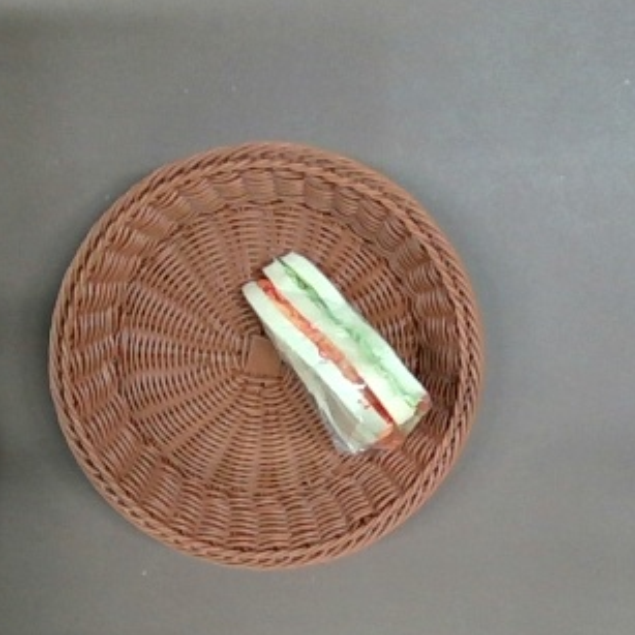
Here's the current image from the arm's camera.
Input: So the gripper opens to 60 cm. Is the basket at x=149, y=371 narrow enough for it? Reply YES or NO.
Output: YES
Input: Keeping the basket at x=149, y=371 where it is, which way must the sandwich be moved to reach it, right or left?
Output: left
